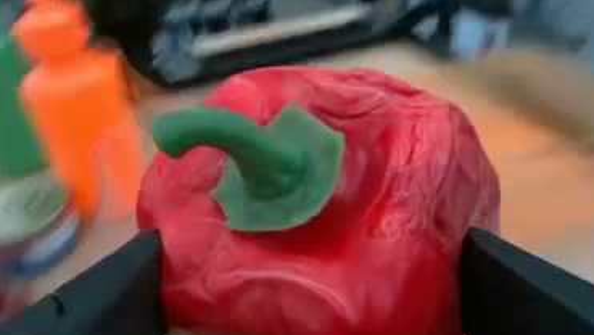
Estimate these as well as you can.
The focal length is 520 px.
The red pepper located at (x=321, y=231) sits 0.093m from the camera.
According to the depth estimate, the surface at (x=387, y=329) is 0.084m from the camera.
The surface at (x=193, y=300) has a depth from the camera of 0.091m.
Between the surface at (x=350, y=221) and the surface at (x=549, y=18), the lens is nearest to the surface at (x=350, y=221).
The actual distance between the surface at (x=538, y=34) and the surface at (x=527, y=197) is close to 2.705m.
